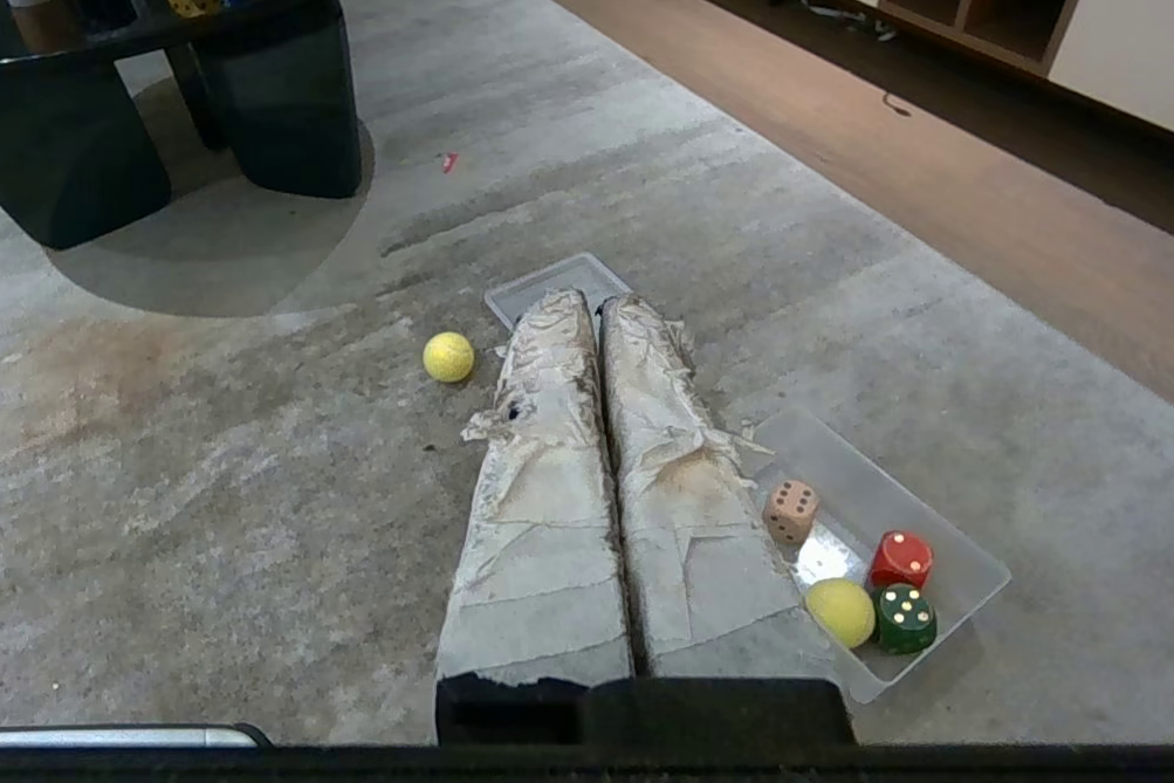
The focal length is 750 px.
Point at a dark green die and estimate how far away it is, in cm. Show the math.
Pixel: (903, 611)
Edges: (905, 584), (905, 653)
Apparent size = 653 - 584 = 69 px
Actual size ≈ 6.1 cm
Depth = focal length * actual size / apparent size = 750 * 6.1 / 69 = 66.3 cm
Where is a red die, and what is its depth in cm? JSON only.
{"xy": [903, 556], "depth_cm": 71.9}
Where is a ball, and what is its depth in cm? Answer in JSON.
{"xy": [839, 603], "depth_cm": 68.8}
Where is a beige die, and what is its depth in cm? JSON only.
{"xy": [793, 498], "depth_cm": 77.8}
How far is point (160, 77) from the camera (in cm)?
172.5
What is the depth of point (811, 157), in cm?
130.4
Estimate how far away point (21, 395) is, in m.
1.052
